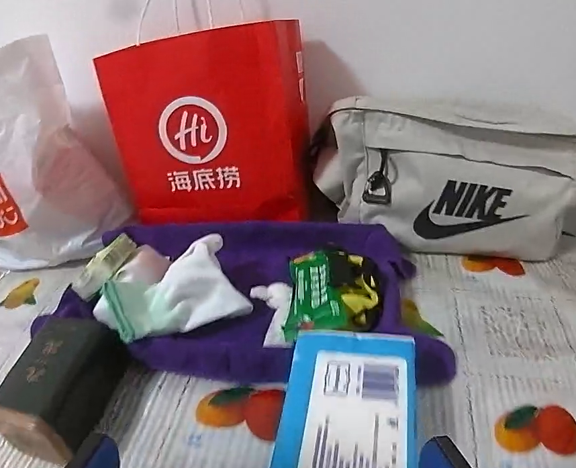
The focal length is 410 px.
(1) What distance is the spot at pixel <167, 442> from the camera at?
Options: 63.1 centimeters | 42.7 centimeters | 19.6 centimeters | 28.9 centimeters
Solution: 28.9 centimeters
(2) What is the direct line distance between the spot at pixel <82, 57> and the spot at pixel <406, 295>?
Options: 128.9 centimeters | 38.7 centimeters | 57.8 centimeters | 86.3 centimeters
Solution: 57.8 centimeters
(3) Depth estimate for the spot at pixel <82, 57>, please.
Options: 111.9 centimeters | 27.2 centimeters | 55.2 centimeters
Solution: 55.2 centimeters
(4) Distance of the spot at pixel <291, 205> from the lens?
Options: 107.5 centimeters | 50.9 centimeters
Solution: 50.9 centimeters
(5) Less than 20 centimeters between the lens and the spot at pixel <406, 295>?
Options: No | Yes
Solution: No
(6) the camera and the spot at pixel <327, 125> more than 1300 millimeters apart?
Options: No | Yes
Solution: No
